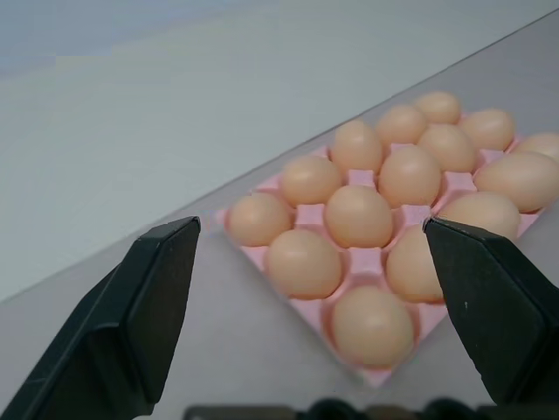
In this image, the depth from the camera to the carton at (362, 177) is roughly 22.8 centimetres.
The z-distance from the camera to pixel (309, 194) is 21.5 centimetres.
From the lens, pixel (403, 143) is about 25.4 centimetres away.
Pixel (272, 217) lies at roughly 20.2 centimetres from the camera.
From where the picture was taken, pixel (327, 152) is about 25.2 centimetres away.
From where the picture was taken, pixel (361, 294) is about 17.9 centimetres away.
